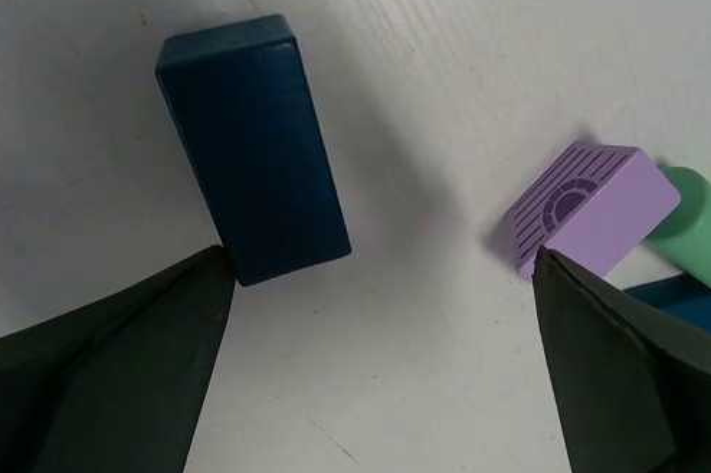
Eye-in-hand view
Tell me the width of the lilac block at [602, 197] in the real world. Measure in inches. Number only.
2.0

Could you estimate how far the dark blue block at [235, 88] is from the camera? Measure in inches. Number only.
4.7

